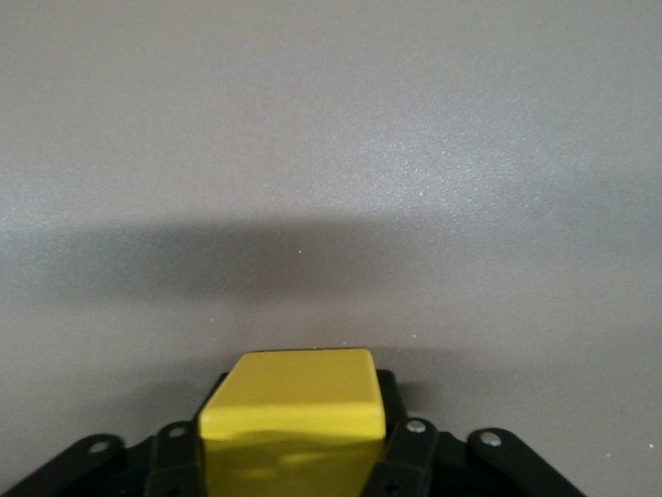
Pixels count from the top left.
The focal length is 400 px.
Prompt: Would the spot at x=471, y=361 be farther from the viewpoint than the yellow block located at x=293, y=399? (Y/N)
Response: Y

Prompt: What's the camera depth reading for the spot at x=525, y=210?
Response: 144 mm

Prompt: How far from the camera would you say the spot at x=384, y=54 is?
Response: 142 mm

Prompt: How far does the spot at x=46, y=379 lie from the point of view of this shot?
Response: 154 mm

